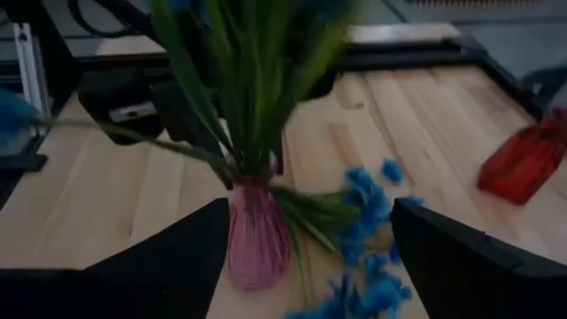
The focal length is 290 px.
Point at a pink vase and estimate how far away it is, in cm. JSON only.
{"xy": [264, 266], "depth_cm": 25.6}
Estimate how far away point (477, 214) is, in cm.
32.4
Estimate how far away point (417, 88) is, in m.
0.49
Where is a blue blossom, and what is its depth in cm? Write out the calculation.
Pixel: (392, 171)
Edge pixels: (383, 162), (401, 180)
Size in the image = √((401 − 383)² + (180 − 162)²) = 25 px
True size ≈ 3.1 cm
Distance = focal length × true size ÷ size in the image = 290 × 3.1 ÷ 25 = 36.0 cm
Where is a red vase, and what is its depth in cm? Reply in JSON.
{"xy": [524, 162], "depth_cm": 30.7}
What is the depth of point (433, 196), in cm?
34.0
